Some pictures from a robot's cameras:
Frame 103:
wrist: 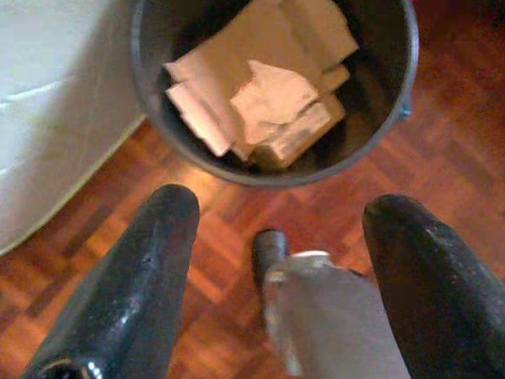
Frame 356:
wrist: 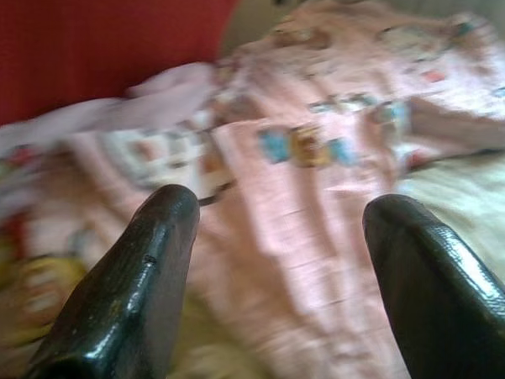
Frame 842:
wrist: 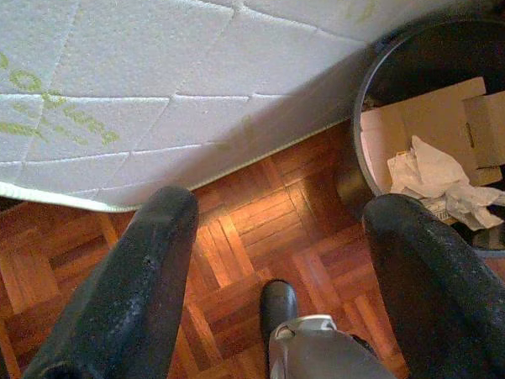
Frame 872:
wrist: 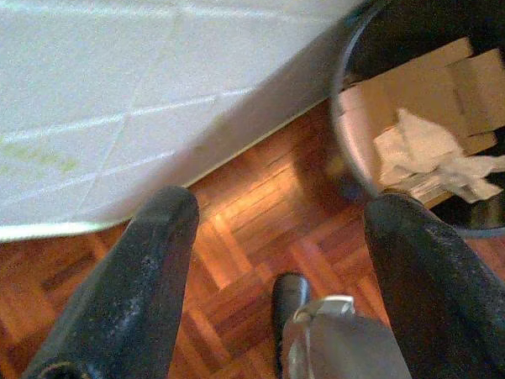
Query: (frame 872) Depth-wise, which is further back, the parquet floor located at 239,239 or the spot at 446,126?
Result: parquet floor located at 239,239
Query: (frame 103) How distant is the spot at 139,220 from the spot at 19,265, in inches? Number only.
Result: 28.3
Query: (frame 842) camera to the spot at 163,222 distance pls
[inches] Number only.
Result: 3.0
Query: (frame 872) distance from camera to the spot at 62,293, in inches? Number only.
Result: 26.0
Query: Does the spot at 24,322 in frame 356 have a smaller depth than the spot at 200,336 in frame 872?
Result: yep
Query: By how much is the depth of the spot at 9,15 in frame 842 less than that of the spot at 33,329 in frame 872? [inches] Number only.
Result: 18.6
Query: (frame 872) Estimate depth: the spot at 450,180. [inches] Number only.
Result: 18.0
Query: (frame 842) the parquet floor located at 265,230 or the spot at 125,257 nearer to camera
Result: spot at 125,257
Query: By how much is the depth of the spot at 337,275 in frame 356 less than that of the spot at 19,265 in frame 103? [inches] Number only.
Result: 11.3
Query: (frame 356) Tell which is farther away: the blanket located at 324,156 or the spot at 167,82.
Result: spot at 167,82
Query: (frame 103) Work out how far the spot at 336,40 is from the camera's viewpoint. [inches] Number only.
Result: 16.6
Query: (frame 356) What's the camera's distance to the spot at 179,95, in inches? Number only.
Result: 20.3
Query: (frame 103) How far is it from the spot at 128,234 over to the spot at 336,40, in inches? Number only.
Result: 16.6
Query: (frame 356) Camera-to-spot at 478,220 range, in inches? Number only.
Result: 18.9
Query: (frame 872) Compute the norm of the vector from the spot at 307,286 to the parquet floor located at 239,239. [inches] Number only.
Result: 6.1
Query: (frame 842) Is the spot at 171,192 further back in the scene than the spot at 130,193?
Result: nope
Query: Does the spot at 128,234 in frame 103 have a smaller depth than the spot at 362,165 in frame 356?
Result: yep
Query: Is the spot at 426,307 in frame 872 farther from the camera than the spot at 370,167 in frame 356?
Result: nope
